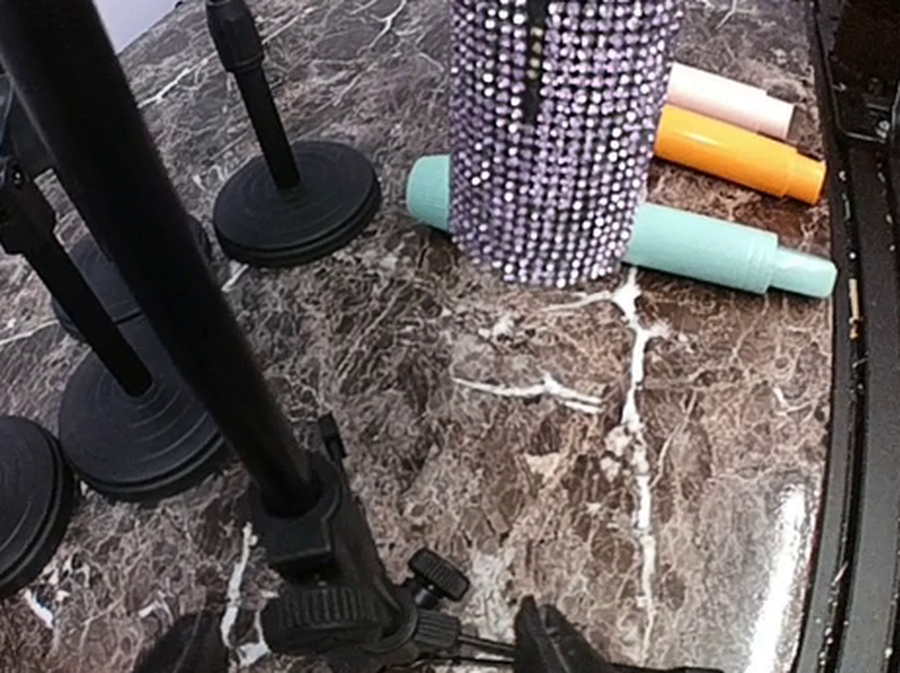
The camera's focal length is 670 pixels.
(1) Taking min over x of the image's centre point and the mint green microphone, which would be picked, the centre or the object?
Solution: the centre
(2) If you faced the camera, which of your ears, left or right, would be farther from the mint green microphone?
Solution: right
